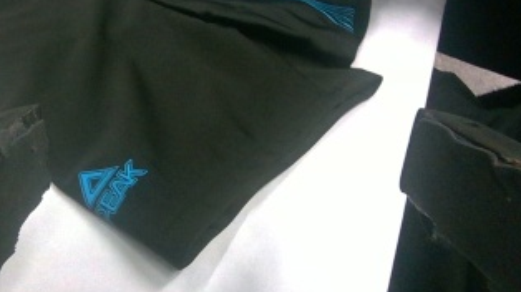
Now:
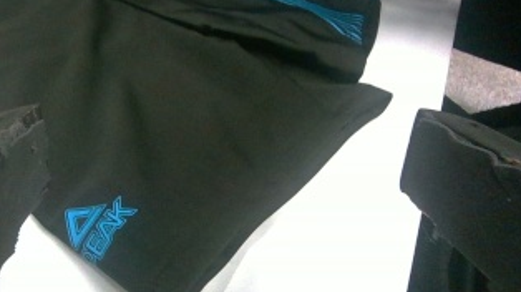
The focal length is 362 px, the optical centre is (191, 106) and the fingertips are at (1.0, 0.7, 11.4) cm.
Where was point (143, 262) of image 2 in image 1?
[153, 215]
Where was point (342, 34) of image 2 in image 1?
[336, 23]
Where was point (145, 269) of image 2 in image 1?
[155, 221]
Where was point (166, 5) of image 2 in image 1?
out of view
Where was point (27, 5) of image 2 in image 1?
out of view
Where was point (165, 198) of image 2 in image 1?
[172, 162]
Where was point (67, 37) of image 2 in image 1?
[75, 21]
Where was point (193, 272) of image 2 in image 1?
[201, 224]
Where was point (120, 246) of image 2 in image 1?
[132, 201]
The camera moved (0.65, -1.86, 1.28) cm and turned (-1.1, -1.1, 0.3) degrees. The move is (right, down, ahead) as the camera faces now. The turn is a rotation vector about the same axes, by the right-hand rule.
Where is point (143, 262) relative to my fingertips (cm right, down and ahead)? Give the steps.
In image 1: (153, 215)
Lens distortion: small
Without the rotation = (153, 215) rotated by (1.1, 1.1, -0.3) degrees = (161, 207)
Parallax in y = 207 - 262 = -55 px
Pixels from centre = 207 - 106 = 101 px
Depth = (focal length * move down - pixels from centre * move ahead) / parallax = (362 * (-1.86) - 101 * 1.28) / (-55) = (-673.32 - 129.28) / (-55) = -802.6 / (-55) = 14.6 cm
Right of the camera = (x - centre x) * depth / focal length = (143 - 191) * 14.6 / 362 = -1.9 cm
Down from the camera = (y - centre y) * depth / focal length = (262 - 106) * 14.6 / 362 = 6.3 cm
Offset = (right, down, depth) - fingertips = (-1.9, 6.3, 14.6) - (1.0, 0.7, 11.4) = (-2.9, 5.6, 3.2) cm
Between the fingers? no
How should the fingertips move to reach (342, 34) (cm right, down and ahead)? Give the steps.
In image 1: (336, 23)
Lens distortion: small
Without the rotation = (336, 23) rotated by (1.1, 1.1, -0.3) degrees = (344, 14)
Parallax in y = 14 - 34 = -20 px
Pixels from centre = 14 - 106 = -92 px
Depth = (focal length * move down - pixels from centre * move ahead) / parallax = (362 * (-1.86) - (-92) * 1.28) / (-20) = (-673.32 - (-117.76)) / (-20) = -555.56 / (-20) = 27.8 cm
Right of the camera = (x - centre x) * depth / focal length = (342 - 191) * 27.8 / 362 = 11.6 cm
Down from the camera = (y - centre y) * depth / focal length = (34 - 106) * 27.8 / 362 = -5.5 cm
Offset = (right, down, depth) - fingertips = (11.6, -5.5, 27.8) - (1.0, 0.7, 11.4) = (10.6, -6.2, 16.4) cm
Between the fingers? no
